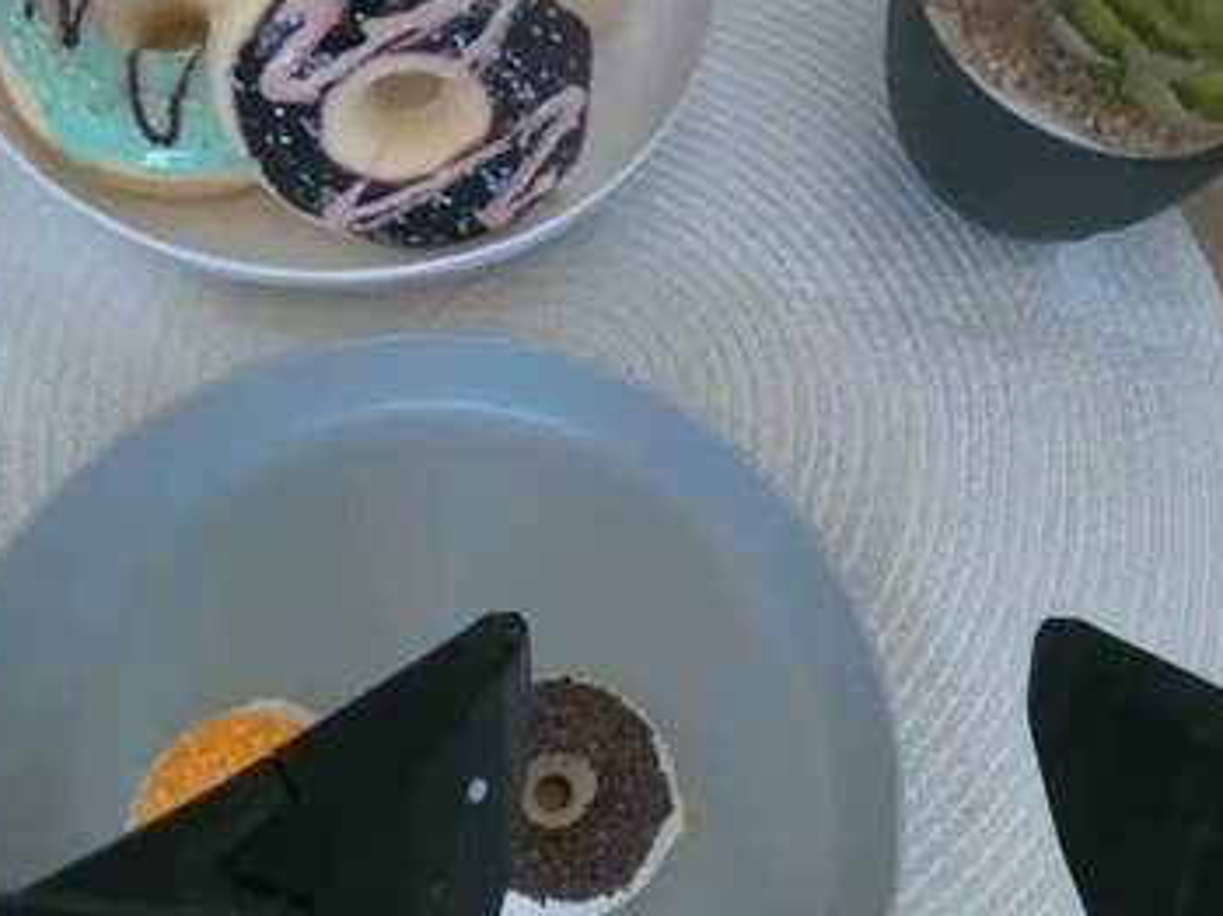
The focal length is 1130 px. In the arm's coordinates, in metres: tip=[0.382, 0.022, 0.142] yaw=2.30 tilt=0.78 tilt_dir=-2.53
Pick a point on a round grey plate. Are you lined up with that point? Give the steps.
Round grey plate: at (714, 582)
Where the gripper would land if lowered straight down: (659, 861)
Error right in the picture ≈ 0.014 m
Error up in the picture ≈ 0.065 m
Picture right, in the arm's axes = (cos(yaw), sin(yaw)) = (cos(2.30), sin(2.30)) = (-0.666, 0.746)
Picture up, in the arm's axes = (-sin(yaw), cos(yaw)) = (-0.746, -0.666)
Move = error right * picture right + error up * picture up = 0.014 * (-0.666, 0.746) + 0.065 * (-0.746, -0.666) = (-0.058, -0.033) m
Target = tip + move = (0.382, 0.022) + (-0.058, -0.033) = (0.324, -0.011) m
Distance to move = sqrt((-0.058)^2 + (-0.033)^2) = 0.067 m
Lined up (within 0.02 m)? 0.067 >= 0.02, so no
